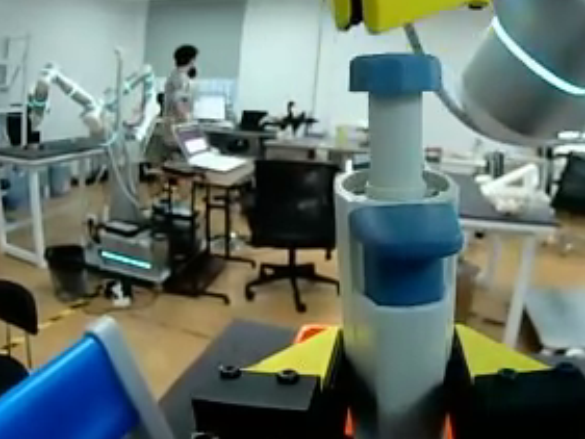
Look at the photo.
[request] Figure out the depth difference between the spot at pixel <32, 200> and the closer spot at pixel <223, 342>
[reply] About 1.84 m further away.
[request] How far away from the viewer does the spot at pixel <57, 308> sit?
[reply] I'd say 2.26 m.
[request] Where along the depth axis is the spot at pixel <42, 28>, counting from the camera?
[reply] About 4.19 m.
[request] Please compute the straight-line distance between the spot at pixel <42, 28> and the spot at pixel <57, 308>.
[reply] About 3.60 m.
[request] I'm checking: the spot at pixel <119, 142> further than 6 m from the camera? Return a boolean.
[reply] false
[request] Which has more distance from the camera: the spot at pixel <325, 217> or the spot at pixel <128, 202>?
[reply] The farther one is the spot at pixel <128, 202>.
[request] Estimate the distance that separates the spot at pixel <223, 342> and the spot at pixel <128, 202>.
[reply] They're about 2.31 m apart.
